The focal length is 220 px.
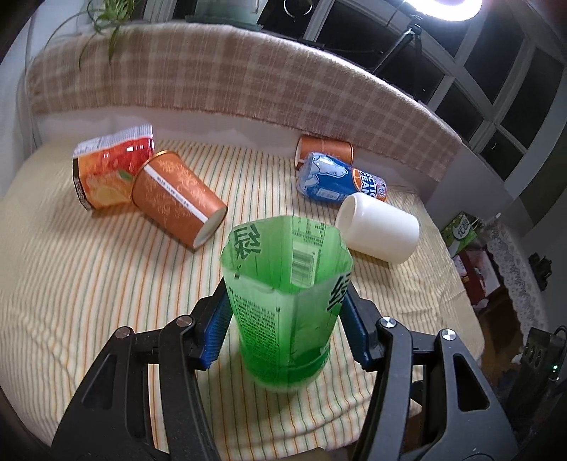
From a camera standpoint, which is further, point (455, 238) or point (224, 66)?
point (455, 238)

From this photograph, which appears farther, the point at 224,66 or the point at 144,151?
the point at 224,66

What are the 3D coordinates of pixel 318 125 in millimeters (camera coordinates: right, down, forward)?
(56, -161, 326)

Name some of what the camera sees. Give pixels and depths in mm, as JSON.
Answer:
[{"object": "blue can-style cup", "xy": [340, 181], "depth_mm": 281}, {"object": "green translucent cup", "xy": [285, 305], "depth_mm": 74}, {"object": "plaid-covered ledge", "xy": [230, 82], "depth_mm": 252}, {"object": "red-orange cut carton", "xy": [110, 170], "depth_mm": 155}, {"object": "white cup", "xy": [379, 227], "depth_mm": 234}]

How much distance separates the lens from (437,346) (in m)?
0.06

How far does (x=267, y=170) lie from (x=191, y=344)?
11.53 inches

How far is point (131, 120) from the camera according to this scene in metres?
0.26

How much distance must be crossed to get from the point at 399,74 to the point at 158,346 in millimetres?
523

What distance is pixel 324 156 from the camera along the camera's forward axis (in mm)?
282

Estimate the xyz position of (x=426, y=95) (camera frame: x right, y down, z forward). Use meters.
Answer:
(0.916, -0.830, 0.995)

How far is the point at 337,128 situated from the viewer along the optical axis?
0.33 meters

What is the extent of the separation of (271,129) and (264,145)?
0.107ft

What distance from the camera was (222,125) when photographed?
306 mm

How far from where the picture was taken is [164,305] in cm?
16.2

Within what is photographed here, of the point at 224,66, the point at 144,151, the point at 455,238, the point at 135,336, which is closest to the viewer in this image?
the point at 135,336

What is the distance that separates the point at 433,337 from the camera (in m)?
0.07

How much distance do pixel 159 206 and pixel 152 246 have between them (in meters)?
0.05

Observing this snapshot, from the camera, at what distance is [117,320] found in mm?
134
